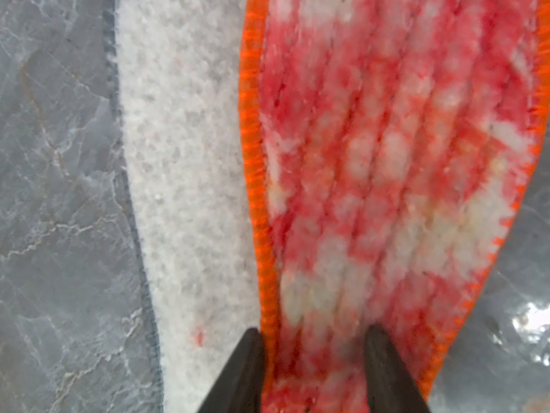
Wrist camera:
So is the red-orange mottled insole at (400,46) left of the fingers, or right of them? Tell me briefly. Answer: Looks like right.
Looking down the gripper's axis, how far ahead of the tips is the red-orange mottled insole? Tell me briefly. Answer: Estimated 0.8 inches.
Vertically, in the tool's frame, how far is it from the tool tip's line to the red-orange mottled insole? Answer in a sentence. Answer: The red-orange mottled insole is 2.9 inches up.
